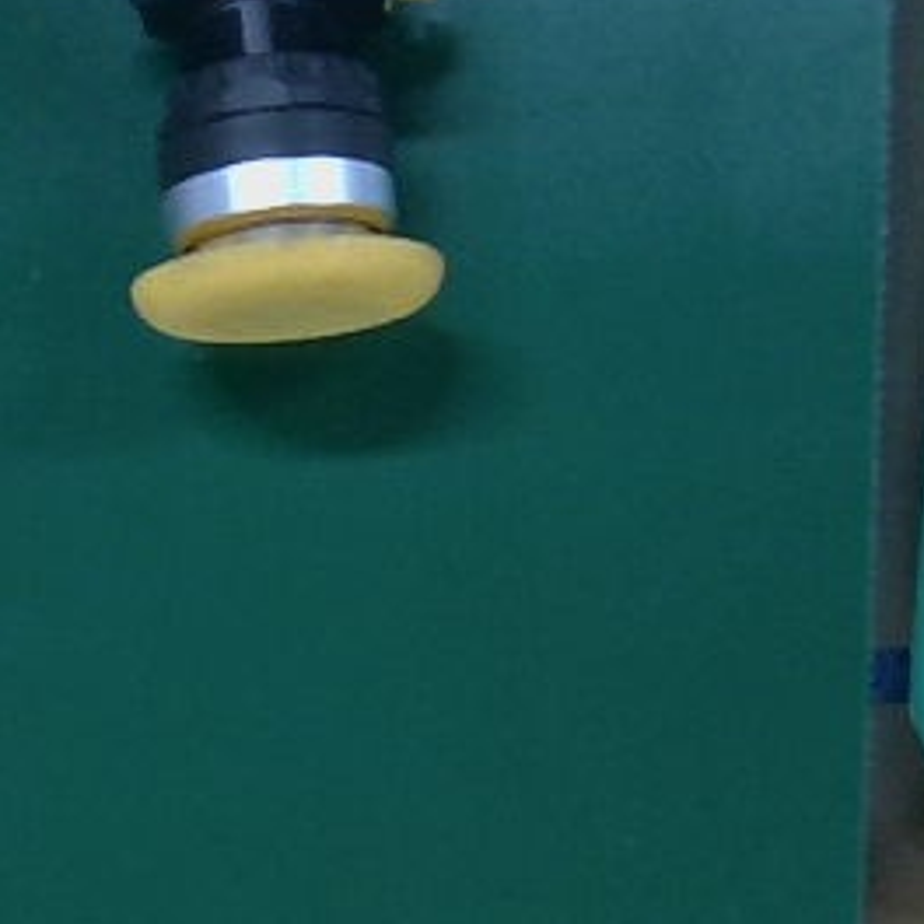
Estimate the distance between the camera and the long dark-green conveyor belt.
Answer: Roughly 22 centimeters.
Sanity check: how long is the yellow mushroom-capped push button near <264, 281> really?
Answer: Roughly 4 centimeters.
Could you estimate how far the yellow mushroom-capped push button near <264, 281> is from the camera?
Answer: Roughly 19 centimeters.
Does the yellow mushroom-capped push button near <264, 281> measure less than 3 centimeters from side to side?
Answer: Yes.
